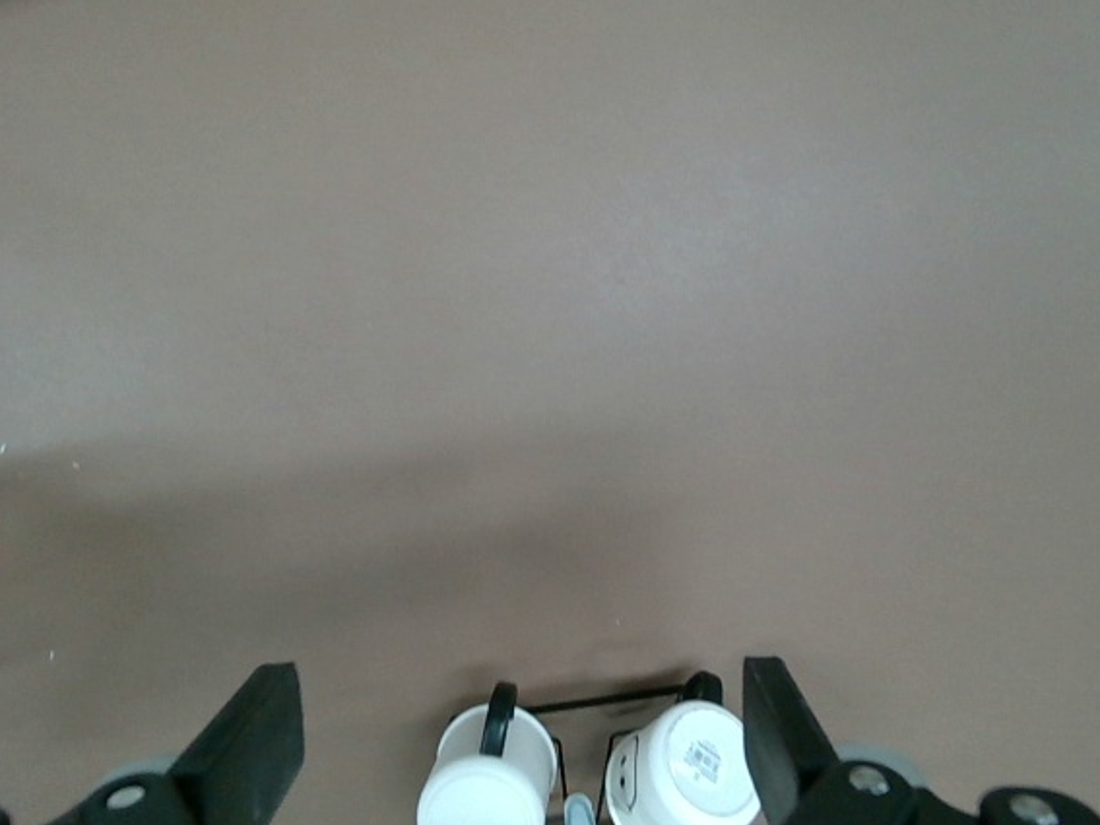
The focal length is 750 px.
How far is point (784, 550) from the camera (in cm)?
62.3
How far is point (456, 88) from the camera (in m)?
0.59
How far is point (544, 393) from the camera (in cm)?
61.5
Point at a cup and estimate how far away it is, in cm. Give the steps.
Position in the image: (493, 775)
Edge pixels: (435, 764), (550, 789)
Span in the image = √((550 - 435)² + (789 - 764)²) = 118 px
True span ≈ 8.4 cm
Depth = focal length · true span / span in the image = 750 · 8.4 / 118 = 53.4 cm
